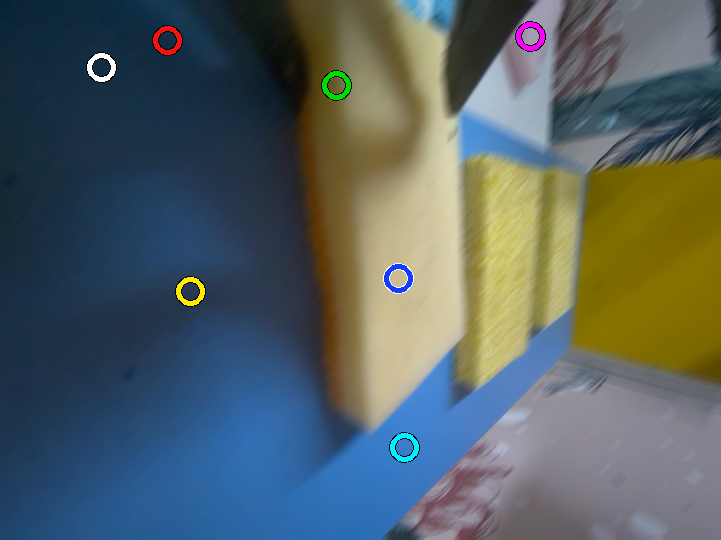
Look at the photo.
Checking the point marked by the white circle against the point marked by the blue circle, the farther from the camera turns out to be the point marked by the blue circle.
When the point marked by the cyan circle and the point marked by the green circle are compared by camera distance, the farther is the point marked by the cyan circle.
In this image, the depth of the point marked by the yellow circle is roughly 3.2 inches.
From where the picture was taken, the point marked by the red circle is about 2.9 inches away.
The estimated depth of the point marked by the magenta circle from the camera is 17.9 inches.
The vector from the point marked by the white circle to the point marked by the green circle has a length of 1.9 inches.
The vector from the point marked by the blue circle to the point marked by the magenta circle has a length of 21.8 inches.
